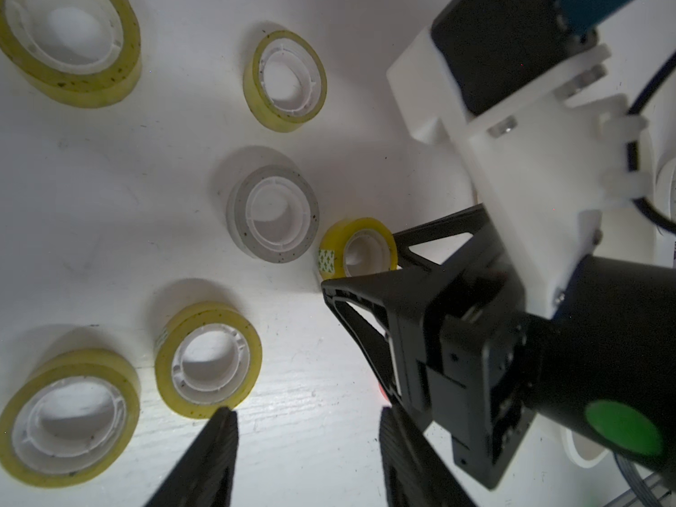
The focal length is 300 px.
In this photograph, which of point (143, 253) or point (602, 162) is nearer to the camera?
point (602, 162)

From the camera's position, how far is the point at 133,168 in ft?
0.427

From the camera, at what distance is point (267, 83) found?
16.2cm

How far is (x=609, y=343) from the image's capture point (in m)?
0.089

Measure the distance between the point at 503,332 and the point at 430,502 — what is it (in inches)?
1.92

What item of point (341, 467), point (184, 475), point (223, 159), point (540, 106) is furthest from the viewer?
point (341, 467)

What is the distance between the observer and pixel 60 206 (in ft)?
0.383

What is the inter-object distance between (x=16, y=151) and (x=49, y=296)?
0.056 metres

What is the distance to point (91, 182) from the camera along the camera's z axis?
0.122 m

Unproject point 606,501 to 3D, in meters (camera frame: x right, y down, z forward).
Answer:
(0.350, 0.304, 0.439)

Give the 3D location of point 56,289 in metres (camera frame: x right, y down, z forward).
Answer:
(-0.118, 0.014, 0.117)

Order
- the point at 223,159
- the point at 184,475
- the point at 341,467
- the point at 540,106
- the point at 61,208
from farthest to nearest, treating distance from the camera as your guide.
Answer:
the point at 341,467 > the point at 223,159 > the point at 61,208 > the point at 540,106 > the point at 184,475

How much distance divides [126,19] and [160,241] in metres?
0.087

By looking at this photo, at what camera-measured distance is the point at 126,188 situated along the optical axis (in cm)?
12.9

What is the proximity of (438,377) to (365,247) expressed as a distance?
0.329ft

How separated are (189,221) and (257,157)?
0.048 metres

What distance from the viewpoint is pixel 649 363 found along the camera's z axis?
0.271ft

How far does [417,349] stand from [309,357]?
0.318ft

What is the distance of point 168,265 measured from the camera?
140 mm

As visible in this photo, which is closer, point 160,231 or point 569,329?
point 569,329

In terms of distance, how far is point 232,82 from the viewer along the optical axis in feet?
0.499

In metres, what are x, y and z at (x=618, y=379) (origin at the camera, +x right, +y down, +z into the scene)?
(0.071, 0.030, 0.085)

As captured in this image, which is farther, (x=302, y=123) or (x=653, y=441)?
(x=302, y=123)
